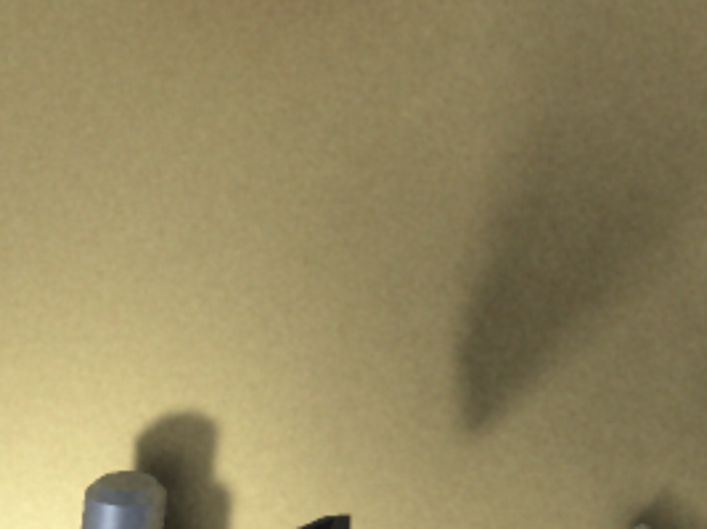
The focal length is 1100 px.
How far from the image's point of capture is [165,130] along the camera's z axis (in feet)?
0.601

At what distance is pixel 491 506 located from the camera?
18.4 cm

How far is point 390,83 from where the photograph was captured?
0.177 metres

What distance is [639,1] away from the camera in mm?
170

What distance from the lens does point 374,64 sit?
177 mm

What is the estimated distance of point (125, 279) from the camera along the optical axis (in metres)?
0.187

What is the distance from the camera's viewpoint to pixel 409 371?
0.183 meters

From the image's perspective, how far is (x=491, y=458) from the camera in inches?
7.19
